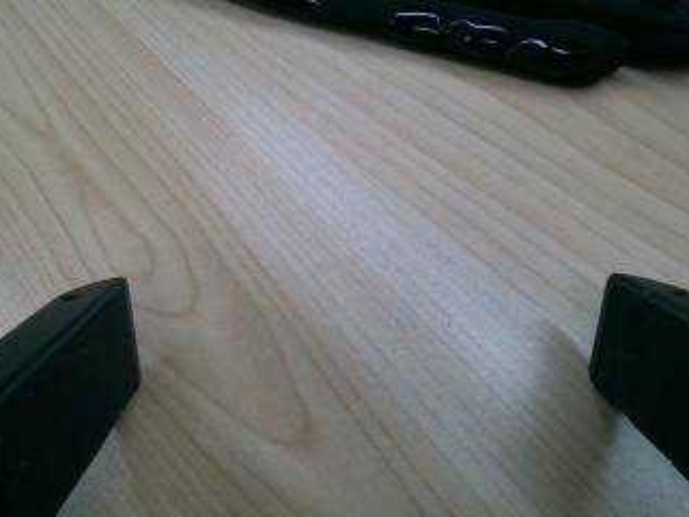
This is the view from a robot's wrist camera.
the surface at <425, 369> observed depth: 0.097 m
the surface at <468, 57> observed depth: 0.138 m
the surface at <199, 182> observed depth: 0.116 m
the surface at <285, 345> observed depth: 0.098 m
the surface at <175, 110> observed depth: 0.126 m
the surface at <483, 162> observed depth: 0.122 m
